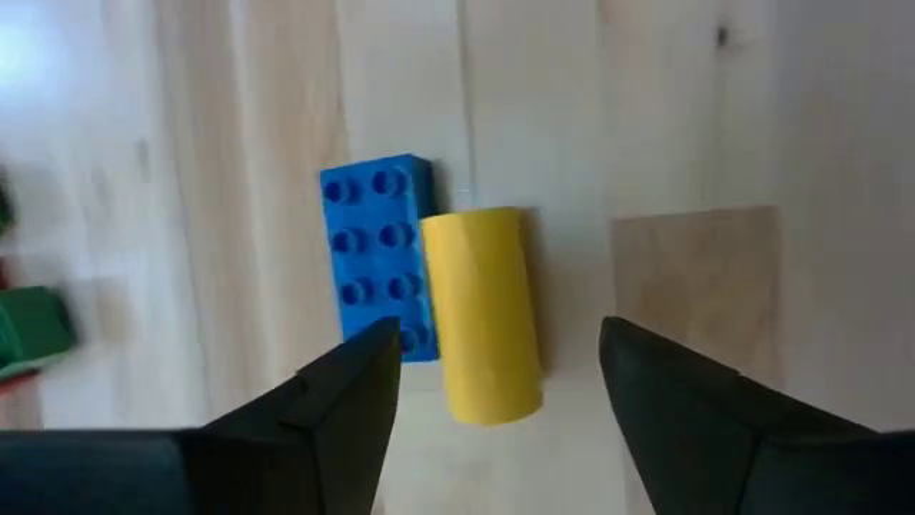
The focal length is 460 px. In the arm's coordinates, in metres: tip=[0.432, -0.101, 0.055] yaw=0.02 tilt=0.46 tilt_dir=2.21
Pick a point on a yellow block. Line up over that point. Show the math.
Yellow block: pixel (472, 241)
Where the gripper would land: (520, 330)
Offset right in the image ≈ -0.011 m
Offset up in the image ≈ 0.025 m
Image right, in the arm's axes = (cos(yaw), sin(yaw)) = (cos(0.02), sin(0.02)) = (1.000, 0.020)
Image up, in the arm's axes = (-sin(yaw), cos(yaw)) = (-0.020, 1.000)
Move = offset right × image right + offset up × image up = -0.011 × (1.000, 0.020) + 0.025 × (-0.020, 1.000) = (-0.011, 0.025) m
New position = tip + move = (0.432, -0.101) + (-0.011, 0.025) = (0.421, -0.076) m
Length of the move = √((-0.011)² + 0.025²) = 0.027 m
Already lined up (within 0.02 m)? 0.027 ≥ 0.02, so no
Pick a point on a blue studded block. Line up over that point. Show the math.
Blue studded block: pixel (379, 198)
Where the gripper would land: (520, 330)
Offset right in the image ≈ -0.041 m
Offset up in the image ≈ 0.039 m
Image right, in the arm's axes = (cos(yaw), sin(yaw)) = (cos(0.02), sin(0.02)) = (1.000, 0.020)
Image up, in the arm's axes = (-sin(yaw), cos(yaw)) = (-0.020, 1.000)
Move = offset right × image right + offset up × image up = -0.041 × (1.000, 0.020) + 0.039 × (-0.020, 1.000) = (-0.042, 0.038) m
New position = tip + move = (0.432, -0.101) + (-0.042, 0.038) = (0.390, -0.063) m
Length of the move = √((-0.042)² + 0.038²) = 0.057 m
Already lined up (within 0.02 m)? 0.057 ≥ 0.02, so no
